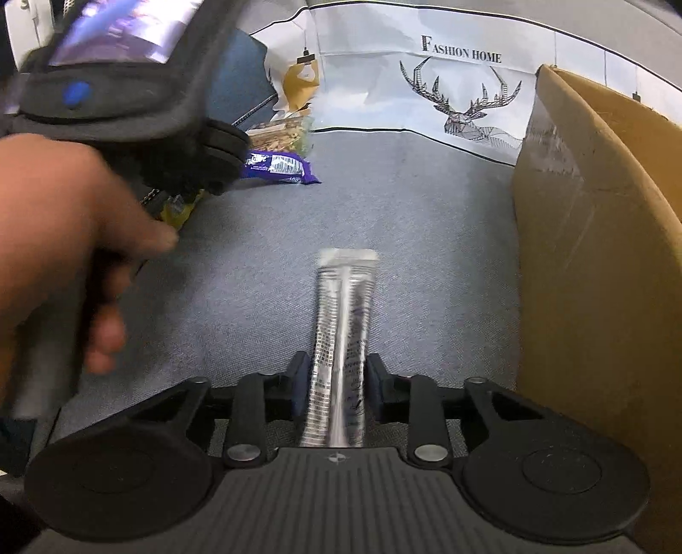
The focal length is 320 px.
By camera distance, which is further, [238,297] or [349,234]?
[349,234]

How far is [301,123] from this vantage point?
32.4 cm

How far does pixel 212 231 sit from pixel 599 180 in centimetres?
27.5

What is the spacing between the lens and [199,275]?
0.747 feet

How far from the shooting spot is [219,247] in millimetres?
245

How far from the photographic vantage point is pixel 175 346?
0.188 metres

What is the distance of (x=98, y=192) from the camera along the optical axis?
0.252 feet

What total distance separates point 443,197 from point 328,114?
216 mm

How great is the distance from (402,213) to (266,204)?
121 millimetres

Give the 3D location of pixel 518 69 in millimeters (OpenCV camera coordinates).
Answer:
(277, -335, 346)

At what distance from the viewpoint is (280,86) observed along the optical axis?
406 millimetres

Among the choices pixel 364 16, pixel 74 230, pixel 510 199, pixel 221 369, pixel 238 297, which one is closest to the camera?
pixel 74 230

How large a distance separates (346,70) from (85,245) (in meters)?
0.485

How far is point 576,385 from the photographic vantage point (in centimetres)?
9.4

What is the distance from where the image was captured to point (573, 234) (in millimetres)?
123

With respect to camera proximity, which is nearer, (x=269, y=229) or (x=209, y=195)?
(x=269, y=229)

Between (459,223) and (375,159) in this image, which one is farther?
(375,159)

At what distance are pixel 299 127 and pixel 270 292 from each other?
208 millimetres

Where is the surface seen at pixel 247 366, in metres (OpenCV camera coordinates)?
(-0.053, 0.047, 0.177)

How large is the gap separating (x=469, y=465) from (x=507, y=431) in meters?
0.015

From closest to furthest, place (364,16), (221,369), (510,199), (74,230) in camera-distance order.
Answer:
1. (74,230)
2. (221,369)
3. (510,199)
4. (364,16)

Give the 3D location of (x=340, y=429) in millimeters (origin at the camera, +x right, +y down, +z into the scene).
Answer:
(1, 59, 122)

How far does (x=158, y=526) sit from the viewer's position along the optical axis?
0.033 metres
